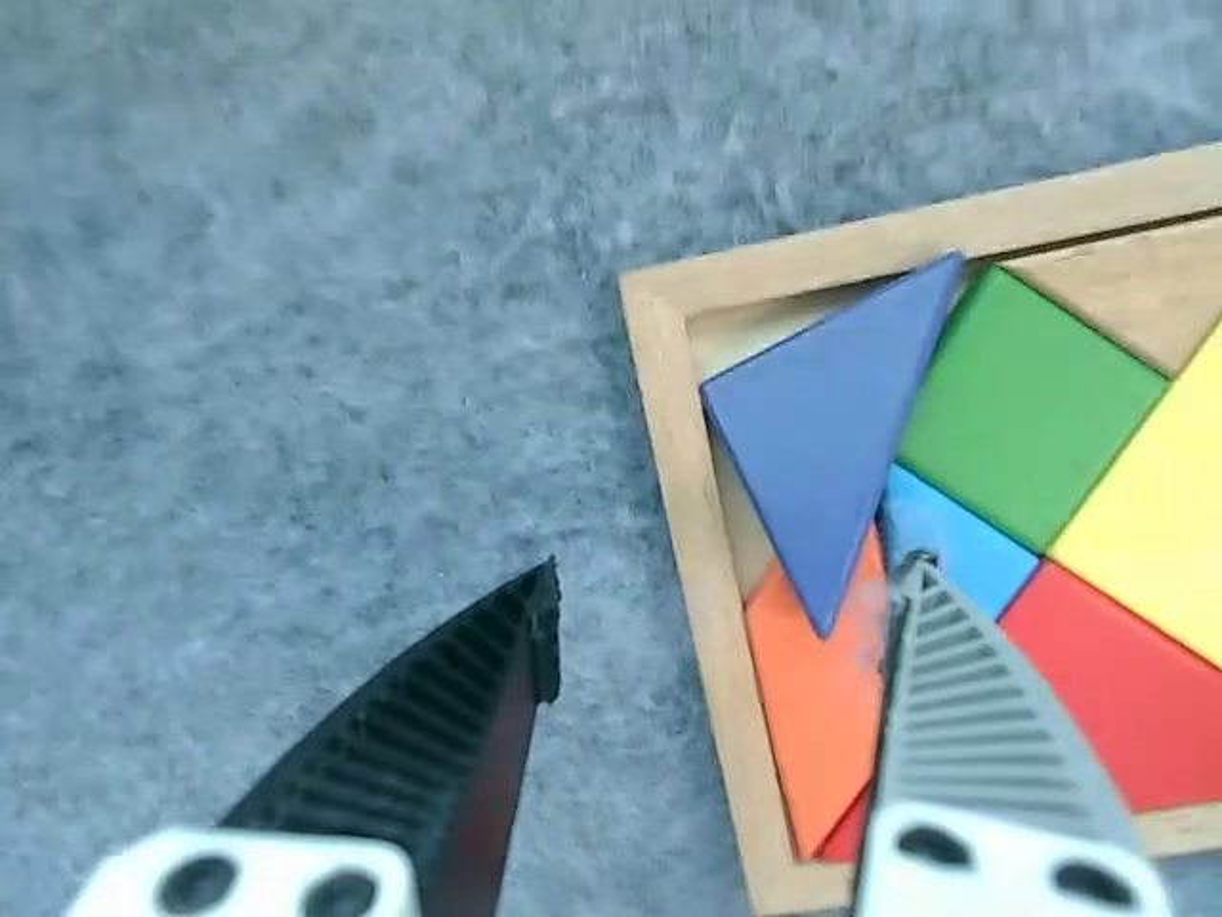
Is the breadth of the green square located at (1028, 405) smaller than 0.08 m? Answer: Yes
Estimate the camera's range to the square wooden tray located at (1117, 239). I need it in meters. Number only. Answer: 0.142
